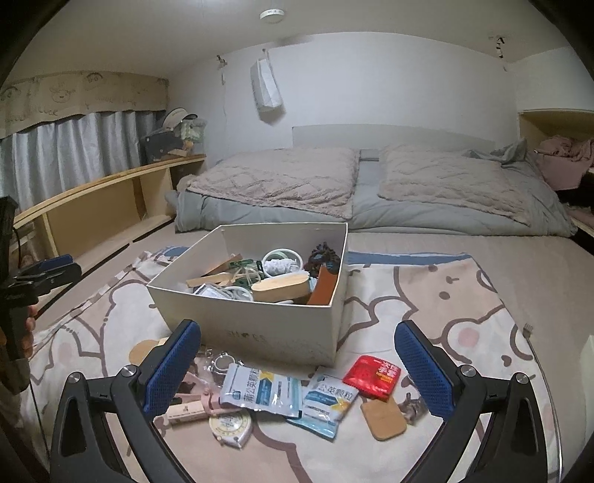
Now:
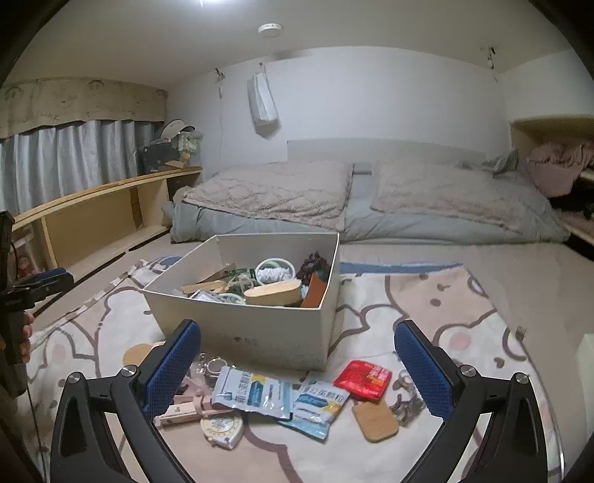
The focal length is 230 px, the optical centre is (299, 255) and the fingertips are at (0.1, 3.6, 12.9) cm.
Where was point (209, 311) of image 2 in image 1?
[215, 307]
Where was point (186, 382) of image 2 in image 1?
[193, 380]
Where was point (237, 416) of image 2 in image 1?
[246, 415]
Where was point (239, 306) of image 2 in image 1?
[245, 303]
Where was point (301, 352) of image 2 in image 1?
[310, 348]
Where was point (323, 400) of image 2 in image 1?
[332, 398]
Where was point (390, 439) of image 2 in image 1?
[397, 438]
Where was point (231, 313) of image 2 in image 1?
[237, 309]
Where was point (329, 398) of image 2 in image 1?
[338, 396]
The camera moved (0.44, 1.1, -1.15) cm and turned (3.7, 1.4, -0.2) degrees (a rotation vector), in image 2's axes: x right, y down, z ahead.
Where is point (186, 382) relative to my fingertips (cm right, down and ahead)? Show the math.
Match in image 1: (193, 380)
Lens distortion: too large to triangulate
Depth by eye ~ 23.1 cm
Right of the camera ~ -14.1 cm
Down from the camera ~ 15.9 cm
From the fingertips = (right, down, depth) - fingertips = (-14.1, 15.9, 23.1) - (0.1, 3.6, 12.9) = (-14.2, 12.3, 10.2) cm
If I closed now, would that point be between the fingertips? no
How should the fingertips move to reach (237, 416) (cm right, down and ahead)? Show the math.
Match in image 1: (246, 415)
Lens distortion: significant, but it mostly cancels in the depth
Corrected for the turn = (246, 415) rotated by (-3.7, -1.4, 0.2) degrees = (237, 439)
Parallax in y = 439 - 416 = 23 px
Pixels from centre = 439 - 255 = 184 px
Depth = (focal length * move down - pixels from centre * move ahead) / parallax = (230 * 1.1 - 184 * (-1.15)) / 23 = (253 - (-211.6)) / 23 = 464.6 / 23 = 20.2 cm
Right of the camera ~ -6.8 cm
Down from the camera ~ 17.9 cm
From the fingertips = (right, down, depth) - fingertips = (-6.8, 17.9, 20.2) - (0.1, 3.6, 12.9) = (-6.9, 14.3, 7.3) cm
If I closed now, would that point be between the fingertips? no
